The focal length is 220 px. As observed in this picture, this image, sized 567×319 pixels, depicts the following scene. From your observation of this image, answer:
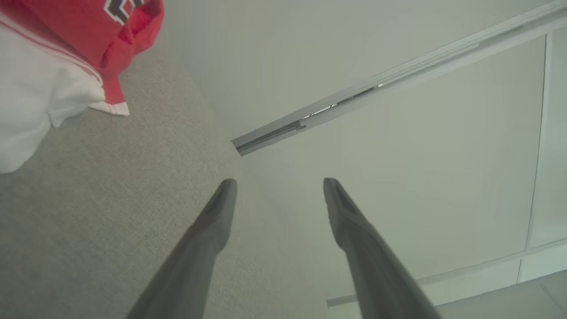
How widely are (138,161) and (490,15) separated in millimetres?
873

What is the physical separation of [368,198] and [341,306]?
2.271 feet

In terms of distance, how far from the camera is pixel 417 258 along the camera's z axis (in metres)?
0.986

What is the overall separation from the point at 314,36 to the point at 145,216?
1.988 feet

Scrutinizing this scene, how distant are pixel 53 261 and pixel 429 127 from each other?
34.47 inches

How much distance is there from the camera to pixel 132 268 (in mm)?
155

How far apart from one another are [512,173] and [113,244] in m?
1.156

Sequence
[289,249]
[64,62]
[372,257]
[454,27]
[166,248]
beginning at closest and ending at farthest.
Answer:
[372,257]
[64,62]
[166,248]
[289,249]
[454,27]

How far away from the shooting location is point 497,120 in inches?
27.28

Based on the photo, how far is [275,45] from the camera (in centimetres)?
60.0

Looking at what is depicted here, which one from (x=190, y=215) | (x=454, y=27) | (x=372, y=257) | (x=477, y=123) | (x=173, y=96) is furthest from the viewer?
(x=477, y=123)

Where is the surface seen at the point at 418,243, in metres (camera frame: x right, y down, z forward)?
(0.588, 0.333, 0.945)

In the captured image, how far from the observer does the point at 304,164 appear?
786 millimetres

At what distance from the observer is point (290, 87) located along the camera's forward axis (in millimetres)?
655

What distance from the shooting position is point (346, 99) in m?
0.680

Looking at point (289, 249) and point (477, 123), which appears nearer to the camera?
point (289, 249)

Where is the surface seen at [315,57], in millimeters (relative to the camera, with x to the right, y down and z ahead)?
(85, -314, 614)

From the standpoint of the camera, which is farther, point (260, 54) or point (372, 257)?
point (260, 54)

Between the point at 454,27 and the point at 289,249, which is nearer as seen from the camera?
the point at 289,249

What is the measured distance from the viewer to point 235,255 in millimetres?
271

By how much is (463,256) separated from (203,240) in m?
1.301

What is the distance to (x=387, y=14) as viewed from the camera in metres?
0.560

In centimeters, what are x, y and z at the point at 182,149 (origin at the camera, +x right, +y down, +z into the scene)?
(-12.3, -2.3, 25.9)
